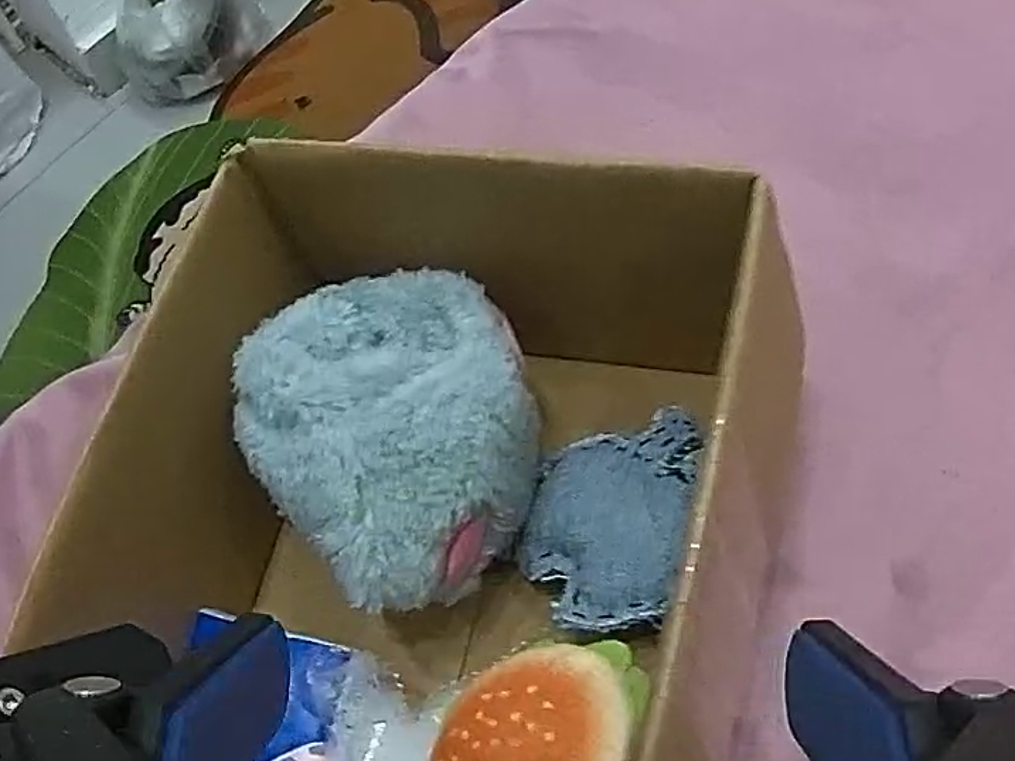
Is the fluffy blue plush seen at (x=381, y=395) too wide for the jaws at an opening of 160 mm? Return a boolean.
false
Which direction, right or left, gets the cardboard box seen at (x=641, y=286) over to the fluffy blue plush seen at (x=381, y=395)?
left
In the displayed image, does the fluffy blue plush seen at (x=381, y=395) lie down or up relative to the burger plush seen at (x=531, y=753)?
up
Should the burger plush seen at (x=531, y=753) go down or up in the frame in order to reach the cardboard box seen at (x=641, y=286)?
up
